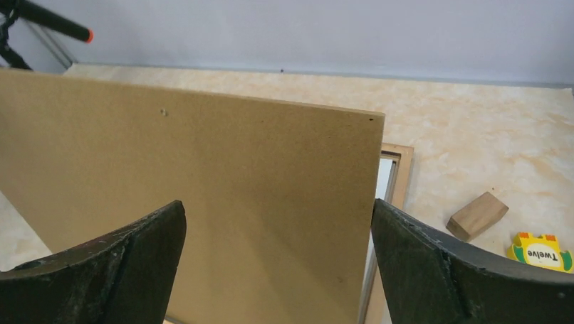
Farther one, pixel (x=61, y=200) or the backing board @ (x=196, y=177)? pixel (x=61, y=200)
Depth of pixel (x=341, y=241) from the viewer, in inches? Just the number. 6
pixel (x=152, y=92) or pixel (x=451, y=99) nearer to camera pixel (x=152, y=92)
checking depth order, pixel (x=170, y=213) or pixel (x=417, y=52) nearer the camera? pixel (x=170, y=213)
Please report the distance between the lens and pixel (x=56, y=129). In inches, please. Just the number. 8
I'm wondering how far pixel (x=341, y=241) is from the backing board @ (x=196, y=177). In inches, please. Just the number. 3
